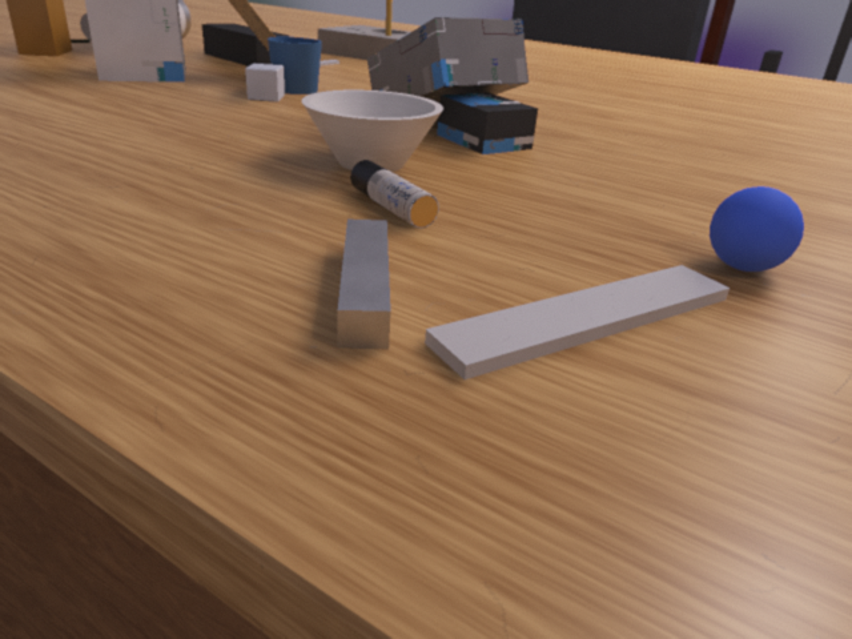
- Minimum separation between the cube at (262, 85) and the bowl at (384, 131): 0.154 metres
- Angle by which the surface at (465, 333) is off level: 0°
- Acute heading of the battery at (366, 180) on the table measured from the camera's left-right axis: 57°
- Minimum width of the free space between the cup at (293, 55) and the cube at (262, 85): 0.011 metres
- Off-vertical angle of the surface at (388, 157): 32°
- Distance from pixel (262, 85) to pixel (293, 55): 0.048 metres
